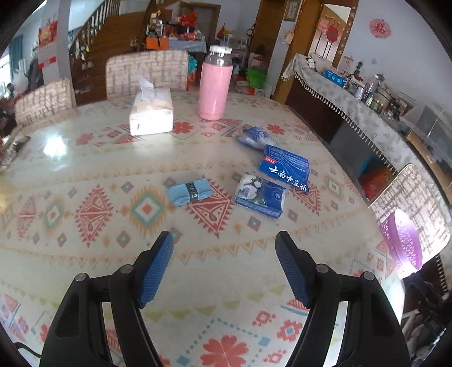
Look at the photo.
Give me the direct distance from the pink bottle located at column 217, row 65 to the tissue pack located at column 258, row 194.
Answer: 0.280 m
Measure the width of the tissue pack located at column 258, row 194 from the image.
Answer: 0.073 m
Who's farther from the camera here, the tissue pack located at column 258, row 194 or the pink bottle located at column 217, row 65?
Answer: The pink bottle
